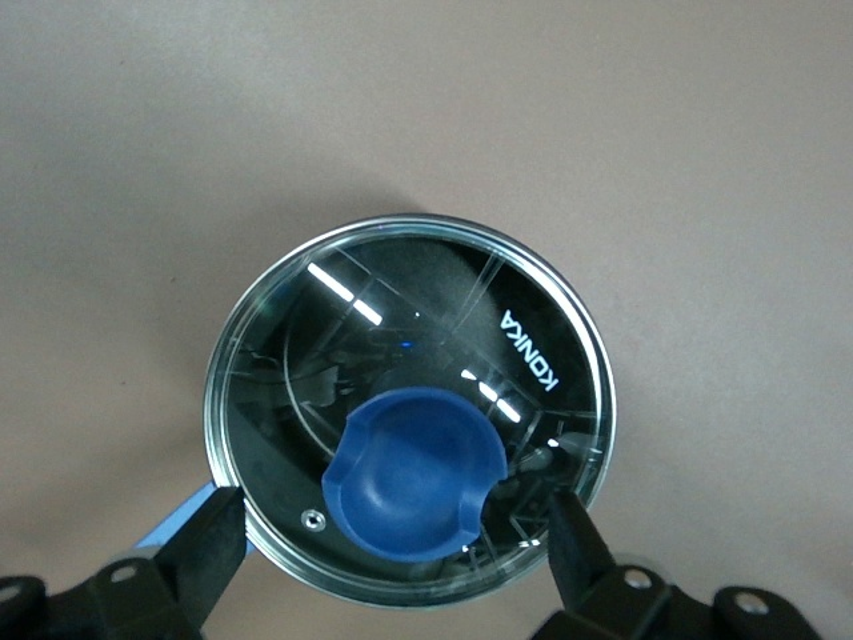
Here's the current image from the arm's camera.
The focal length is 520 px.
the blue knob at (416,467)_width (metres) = 0.05
